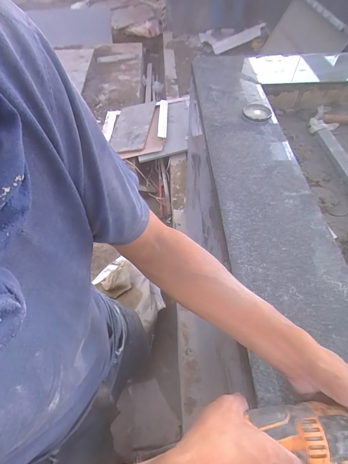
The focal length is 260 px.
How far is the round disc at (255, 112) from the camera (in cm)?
81.1
